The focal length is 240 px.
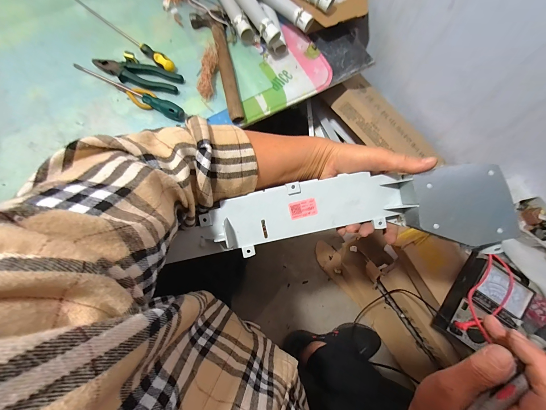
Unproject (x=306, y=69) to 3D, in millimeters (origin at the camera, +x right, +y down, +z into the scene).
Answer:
(80, -327, 577)

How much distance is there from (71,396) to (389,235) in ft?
1.01

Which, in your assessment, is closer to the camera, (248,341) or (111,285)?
(111,285)

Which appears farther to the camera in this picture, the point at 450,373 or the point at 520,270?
the point at 520,270

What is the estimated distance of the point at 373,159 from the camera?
0.27 meters

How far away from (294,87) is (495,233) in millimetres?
469

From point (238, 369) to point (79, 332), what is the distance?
0.601 ft

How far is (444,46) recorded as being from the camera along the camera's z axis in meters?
0.53

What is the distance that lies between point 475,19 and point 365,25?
0.918ft

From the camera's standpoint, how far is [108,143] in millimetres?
204

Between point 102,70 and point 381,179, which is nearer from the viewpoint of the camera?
point 381,179

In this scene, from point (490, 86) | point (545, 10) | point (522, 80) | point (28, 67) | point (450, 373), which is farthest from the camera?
point (28, 67)

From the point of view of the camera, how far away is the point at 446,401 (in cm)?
20.7

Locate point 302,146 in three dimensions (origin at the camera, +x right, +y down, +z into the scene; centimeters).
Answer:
(3.6, -7.1, 29.2)

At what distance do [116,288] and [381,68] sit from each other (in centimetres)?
82.2

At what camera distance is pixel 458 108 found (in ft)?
1.89

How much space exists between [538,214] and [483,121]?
0.23 metres

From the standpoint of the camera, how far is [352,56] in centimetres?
60.4

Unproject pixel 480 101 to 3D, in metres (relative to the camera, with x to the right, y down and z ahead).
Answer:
(0.456, -0.228, 0.526)

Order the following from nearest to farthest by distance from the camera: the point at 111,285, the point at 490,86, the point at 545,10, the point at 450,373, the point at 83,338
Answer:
the point at 83,338 < the point at 111,285 < the point at 450,373 < the point at 545,10 < the point at 490,86

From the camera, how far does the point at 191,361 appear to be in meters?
0.21

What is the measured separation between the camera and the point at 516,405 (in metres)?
0.18

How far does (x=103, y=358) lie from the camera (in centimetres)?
10.2
